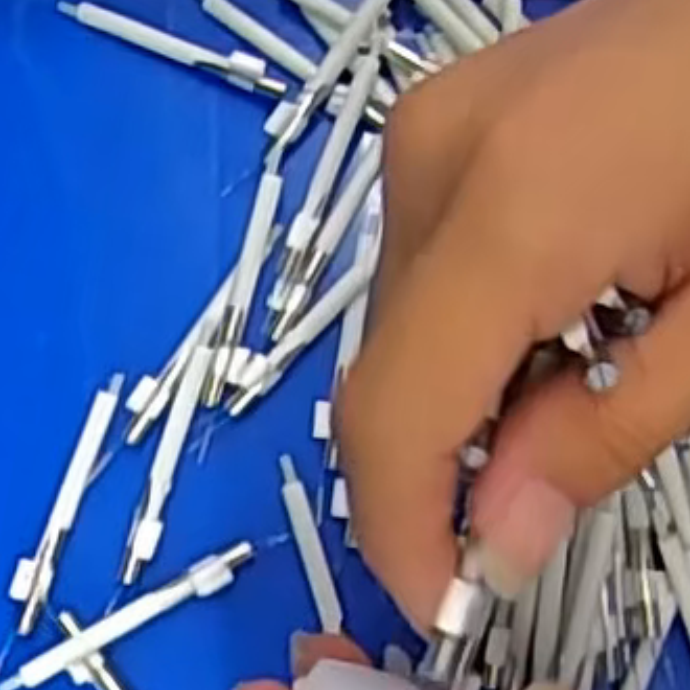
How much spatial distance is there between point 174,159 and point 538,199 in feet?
0.510

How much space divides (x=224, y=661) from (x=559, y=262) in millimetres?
150

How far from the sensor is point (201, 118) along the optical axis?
1.050 feet

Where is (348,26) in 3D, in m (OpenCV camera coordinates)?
(0.001, -0.076, 0.312)

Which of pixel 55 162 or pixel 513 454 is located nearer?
pixel 513 454

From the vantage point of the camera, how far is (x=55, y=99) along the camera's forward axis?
0.326 metres

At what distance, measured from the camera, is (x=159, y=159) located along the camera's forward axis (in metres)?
0.322

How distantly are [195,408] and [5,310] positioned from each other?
0.177 ft

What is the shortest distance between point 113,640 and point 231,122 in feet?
0.397

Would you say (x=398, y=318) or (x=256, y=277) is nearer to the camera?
(x=398, y=318)

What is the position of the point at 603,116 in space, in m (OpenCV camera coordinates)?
(0.037, -0.033, 0.188)

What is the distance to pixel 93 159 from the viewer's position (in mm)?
326

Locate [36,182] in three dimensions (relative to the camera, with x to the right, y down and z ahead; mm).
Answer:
(-74, -39, 326)

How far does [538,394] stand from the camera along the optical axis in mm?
203

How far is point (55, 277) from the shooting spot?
1.057ft

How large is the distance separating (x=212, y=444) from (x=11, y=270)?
66 millimetres

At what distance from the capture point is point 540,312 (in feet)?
0.616

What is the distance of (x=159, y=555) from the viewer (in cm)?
30.0

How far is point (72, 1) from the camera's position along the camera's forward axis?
324 millimetres

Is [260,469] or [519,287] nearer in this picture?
[519,287]
